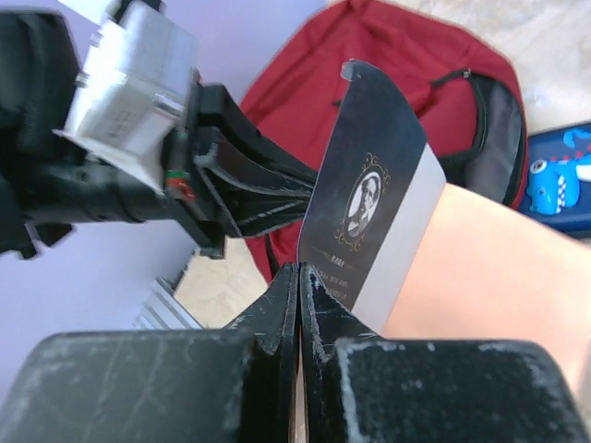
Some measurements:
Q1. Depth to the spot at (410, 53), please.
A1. 42.5 cm

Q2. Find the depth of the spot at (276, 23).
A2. 56.5 cm

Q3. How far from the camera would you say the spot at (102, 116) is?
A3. 12.9 cm

